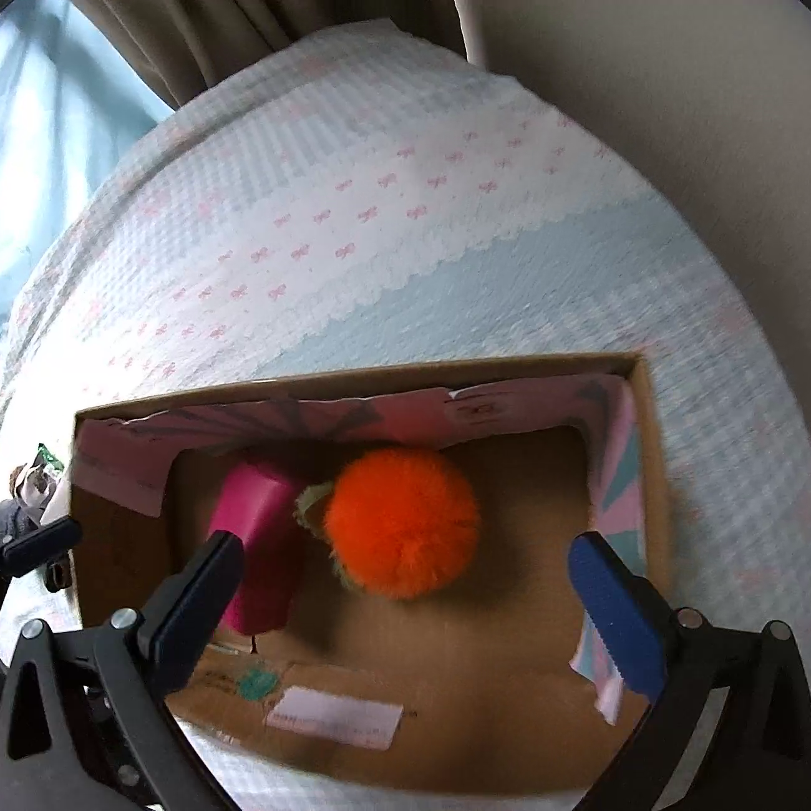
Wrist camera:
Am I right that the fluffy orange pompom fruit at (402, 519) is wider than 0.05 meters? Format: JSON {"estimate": true}
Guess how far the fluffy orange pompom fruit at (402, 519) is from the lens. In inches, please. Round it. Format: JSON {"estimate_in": 6}
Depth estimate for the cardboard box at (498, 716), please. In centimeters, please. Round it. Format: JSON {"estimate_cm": 14}
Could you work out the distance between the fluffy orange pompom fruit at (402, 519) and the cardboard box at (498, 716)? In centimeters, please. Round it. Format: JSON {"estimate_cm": 11}
